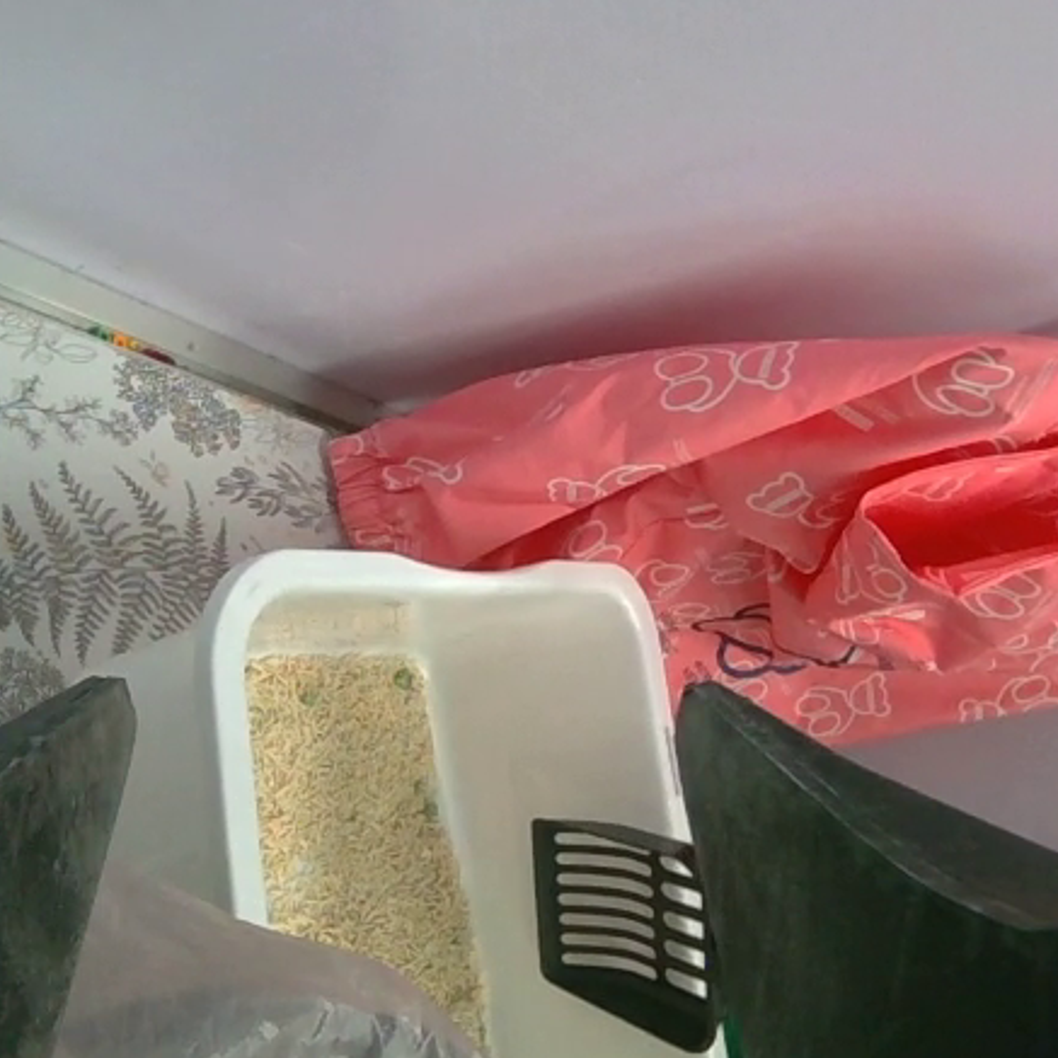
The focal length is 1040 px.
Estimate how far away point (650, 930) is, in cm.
51.2
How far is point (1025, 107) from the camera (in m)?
0.421
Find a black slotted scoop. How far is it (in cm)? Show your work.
Pixel: (623, 930)
Edges: (620, 827), (629, 1023)
Apparent span = sqrt((629 - 620)**2 + (1023 - 827)**2) = 196 px
Actual span ~ 9.8 cm
Depth = focal length * actual span / apparent span = 1040 * 9.8 / 196 = 52.0 cm
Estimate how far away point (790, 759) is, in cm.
10.9
